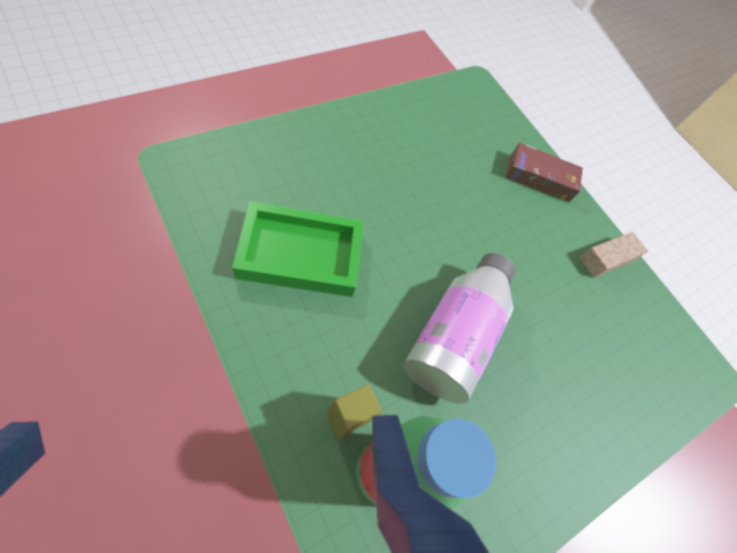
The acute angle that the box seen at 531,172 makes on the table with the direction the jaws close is 20 deg.
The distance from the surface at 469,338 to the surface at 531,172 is 21.0 cm.
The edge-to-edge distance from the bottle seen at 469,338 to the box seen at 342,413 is 3.8 cm.
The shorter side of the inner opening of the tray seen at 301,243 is 4.7 cm.
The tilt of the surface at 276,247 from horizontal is 0 deg.
